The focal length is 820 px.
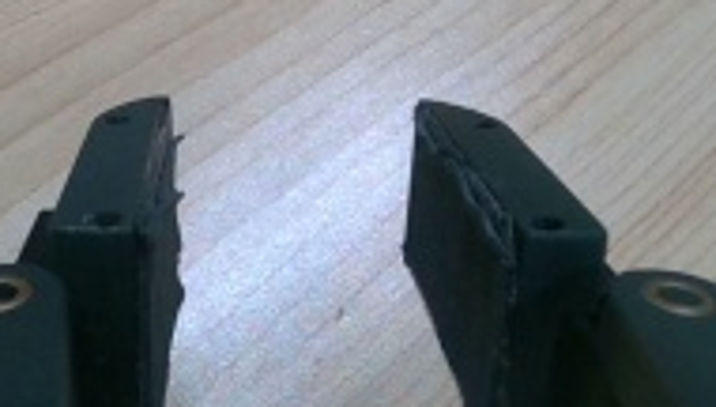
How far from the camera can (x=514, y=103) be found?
17.8 cm

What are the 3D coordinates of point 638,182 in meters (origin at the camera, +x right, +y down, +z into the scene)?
(0.055, -0.004, 0.173)

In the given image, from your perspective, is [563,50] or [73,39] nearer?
[73,39]

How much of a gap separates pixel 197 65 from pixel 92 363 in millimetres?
96

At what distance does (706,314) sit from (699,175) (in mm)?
109

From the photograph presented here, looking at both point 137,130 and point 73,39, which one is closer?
point 137,130

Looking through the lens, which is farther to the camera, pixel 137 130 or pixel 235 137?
pixel 235 137

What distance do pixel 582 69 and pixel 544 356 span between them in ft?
0.374

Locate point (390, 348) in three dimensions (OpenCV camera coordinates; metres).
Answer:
(0.005, 0.025, 0.144)

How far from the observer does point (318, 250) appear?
15.0 centimetres

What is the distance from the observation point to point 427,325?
5.81 inches

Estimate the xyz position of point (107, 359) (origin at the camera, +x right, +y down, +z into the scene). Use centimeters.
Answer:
(-2.5, 1.6, 8.0)

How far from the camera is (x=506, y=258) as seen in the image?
0.084m

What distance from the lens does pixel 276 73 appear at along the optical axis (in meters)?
0.168

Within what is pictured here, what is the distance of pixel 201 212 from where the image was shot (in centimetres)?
14.9

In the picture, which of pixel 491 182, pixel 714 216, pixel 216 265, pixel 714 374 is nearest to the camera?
pixel 714 374

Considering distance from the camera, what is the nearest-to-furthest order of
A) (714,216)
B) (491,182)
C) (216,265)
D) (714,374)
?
(714,374) → (491,182) → (216,265) → (714,216)

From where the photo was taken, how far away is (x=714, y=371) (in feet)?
0.228

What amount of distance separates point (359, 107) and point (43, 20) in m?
0.068

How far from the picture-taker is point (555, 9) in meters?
0.194

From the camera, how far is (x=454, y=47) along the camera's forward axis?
18.2cm

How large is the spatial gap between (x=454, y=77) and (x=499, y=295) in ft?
0.326

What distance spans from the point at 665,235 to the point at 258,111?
8.3 cm
